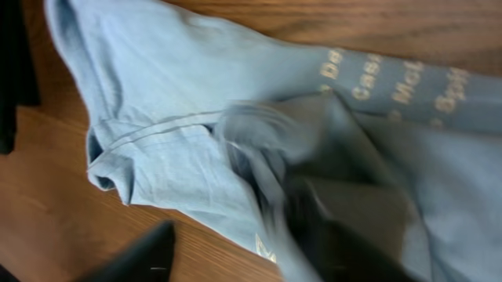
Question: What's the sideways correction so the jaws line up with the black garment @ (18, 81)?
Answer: Left: 0.282 meters

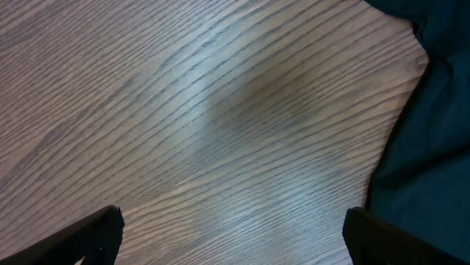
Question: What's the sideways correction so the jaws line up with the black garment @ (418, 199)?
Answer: Right: 0.201 meters

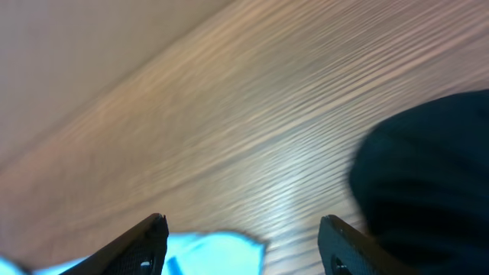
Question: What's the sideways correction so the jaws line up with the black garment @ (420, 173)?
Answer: Right: 0.137 meters

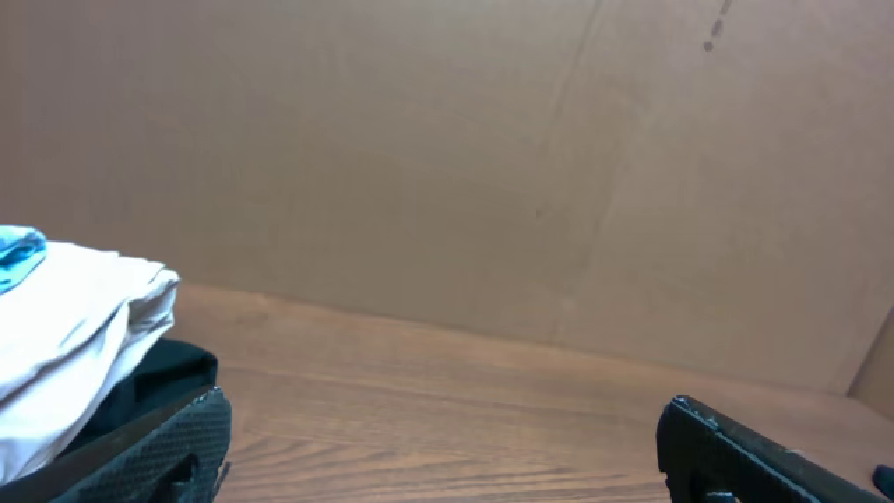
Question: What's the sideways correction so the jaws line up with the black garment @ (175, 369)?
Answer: Left: 0.221 meters

